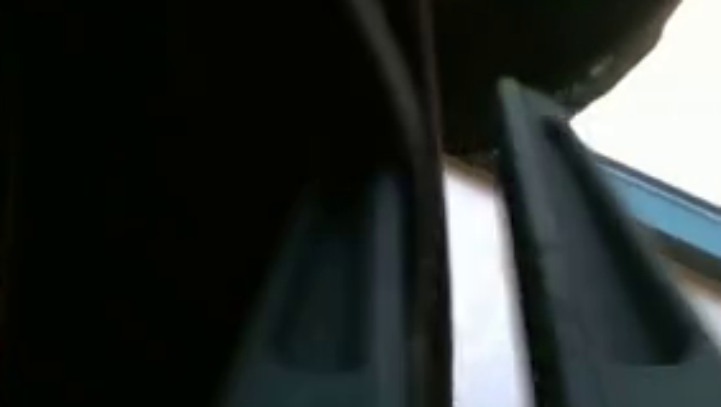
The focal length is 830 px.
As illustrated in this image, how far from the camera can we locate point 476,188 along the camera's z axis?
1.436 m

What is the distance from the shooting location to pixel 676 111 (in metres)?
1.242

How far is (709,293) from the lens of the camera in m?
1.301

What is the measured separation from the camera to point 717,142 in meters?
1.242

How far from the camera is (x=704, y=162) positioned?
1.280m

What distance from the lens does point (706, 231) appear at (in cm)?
129.7
